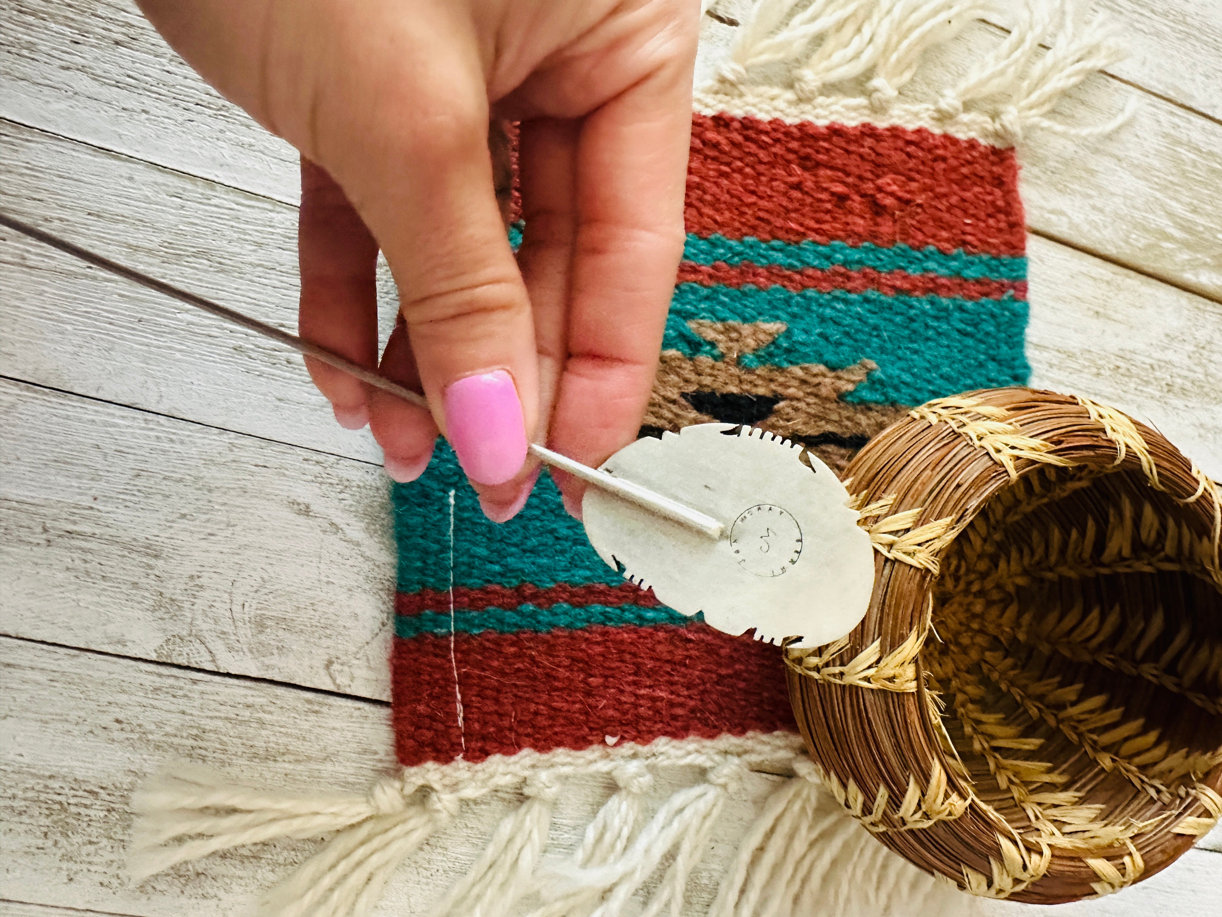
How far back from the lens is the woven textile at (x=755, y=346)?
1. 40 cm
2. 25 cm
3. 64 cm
2. 25 cm
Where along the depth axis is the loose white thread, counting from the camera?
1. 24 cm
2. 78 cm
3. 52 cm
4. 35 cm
1. 24 cm
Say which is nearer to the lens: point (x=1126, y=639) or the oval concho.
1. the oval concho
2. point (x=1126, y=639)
1. the oval concho
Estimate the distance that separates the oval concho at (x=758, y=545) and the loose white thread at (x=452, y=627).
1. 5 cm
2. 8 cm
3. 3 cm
2. 8 cm
